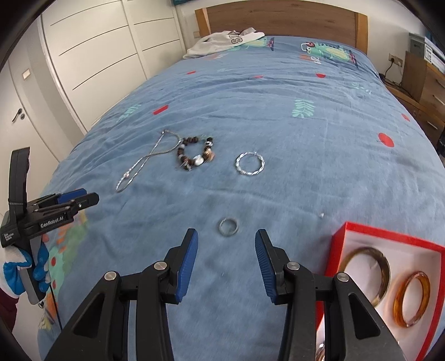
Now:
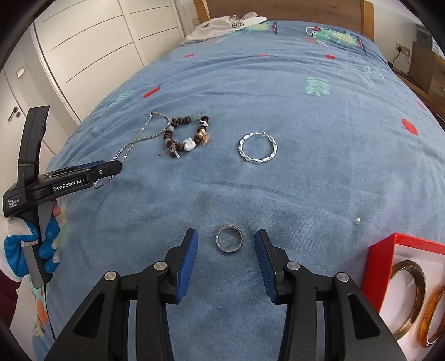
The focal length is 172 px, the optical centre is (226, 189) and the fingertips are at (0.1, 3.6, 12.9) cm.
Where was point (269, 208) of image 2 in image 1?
[257, 206]
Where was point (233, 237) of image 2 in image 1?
[231, 225]
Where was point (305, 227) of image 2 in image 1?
[282, 218]
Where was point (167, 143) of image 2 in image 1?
[181, 158]
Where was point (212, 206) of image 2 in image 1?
[217, 205]
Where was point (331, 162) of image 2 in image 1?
[305, 174]
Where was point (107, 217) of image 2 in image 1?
[130, 215]
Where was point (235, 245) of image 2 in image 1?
[232, 230]
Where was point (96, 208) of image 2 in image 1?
[118, 208]
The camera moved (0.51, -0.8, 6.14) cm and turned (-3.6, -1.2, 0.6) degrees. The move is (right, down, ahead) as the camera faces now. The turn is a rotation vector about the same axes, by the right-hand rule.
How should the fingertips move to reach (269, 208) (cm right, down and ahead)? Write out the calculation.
In image 1: (257, 206)
Lens distortion: small
Corrected for the turn = (257, 206) rotated by (3.6, 1.2, -0.6) degrees = (261, 195)
Shift in y = 195 - 208 = -13 px
Pixels from centre = 195 - 189 = 6 px
Depth = (focal length * move down - pixels from centre * move ahead) / shift = (172 * (-0.8) - 6 * 6.14) / (-13) = (-137.6 - 36.84) / (-13) = -174.44 / (-13) = 13.4 cm
Right of the camera: about 3.5 cm
Down from the camera: about 1.6 cm
From the fingertips = (right, down, depth) - fingertips = (3.5, 1.6, 13.4) - (0.1, 3.6, 12.9) = (3.4, -2.0, 0.5) cm
If I closed now, would that point be between the fingertips? no
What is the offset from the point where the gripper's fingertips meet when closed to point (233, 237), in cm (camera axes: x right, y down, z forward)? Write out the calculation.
In image 1: (231, 225)
Lens distortion: small
Corrected for the turn = (231, 225) rotated by (3.6, 1.2, -0.6) degrees = (235, 214)
Shift in y = 214 - 237 = -23 px
Pixels from centre = 214 - 189 = 25 px
Depth = (focal length * move down - pixels from centre * move ahead) / shift = (172 * (-0.8) - 25 * 6.14) / (-23) = (-137.6 - 153.5) / (-23) = -291.1 / (-23) = 12.7 cm
Right of the camera = (x - centre x) * depth / focal length = (233 - 226) * 12.7 / 172 = 0.5 cm
Down from the camera = (y - centre y) * depth / focal length = (237 - 189) * 12.7 / 172 = 3.5 cm
From the fingertips = (right, down, depth) - fingertips = (0.5, 3.5, 12.7) - (0.1, 3.6, 12.9) = (0.4, -0.1, -0.2) cm
If I closed now, would that point be between the fingertips? yes
